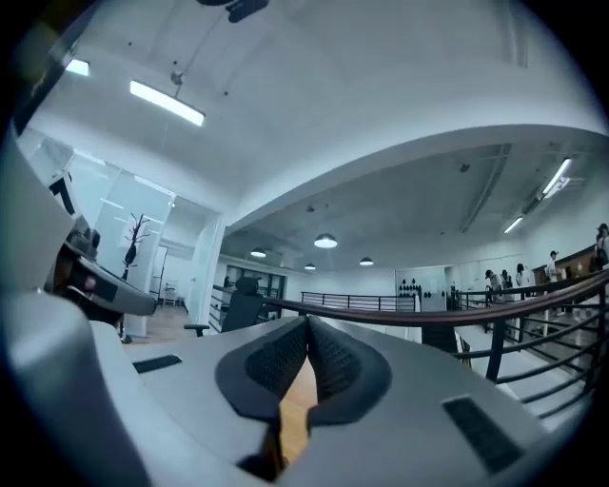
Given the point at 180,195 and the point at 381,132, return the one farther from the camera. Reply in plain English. Ranking the point at 180,195 and the point at 381,132 by depth, the farther comes out as the point at 180,195.
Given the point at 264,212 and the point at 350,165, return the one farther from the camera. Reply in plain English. Ranking the point at 264,212 and the point at 350,165 by depth, the farther comes out as the point at 264,212.
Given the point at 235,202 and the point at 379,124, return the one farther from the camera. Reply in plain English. Ranking the point at 235,202 and the point at 379,124 by depth, the farther comes out as the point at 235,202.
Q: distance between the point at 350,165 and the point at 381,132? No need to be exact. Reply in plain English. As the crow flies, the point at 350,165 to the point at 381,132 is 0.5 m.
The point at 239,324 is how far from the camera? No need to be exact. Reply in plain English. The distance from the camera to the point at 239,324 comes out to 1.2 m.
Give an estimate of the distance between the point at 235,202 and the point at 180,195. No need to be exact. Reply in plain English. As the crow flies, the point at 235,202 to the point at 180,195 is 1.2 m.
